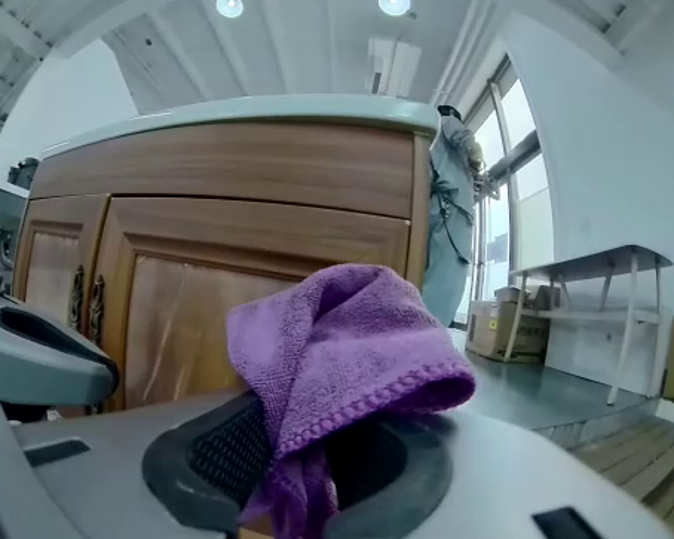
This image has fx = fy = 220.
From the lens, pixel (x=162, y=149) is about 15.8 cm away.
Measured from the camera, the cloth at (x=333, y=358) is 8.2 cm away.
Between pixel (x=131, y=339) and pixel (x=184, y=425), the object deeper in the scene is pixel (x=131, y=339).
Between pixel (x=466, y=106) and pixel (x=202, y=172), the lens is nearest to pixel (x=202, y=172).
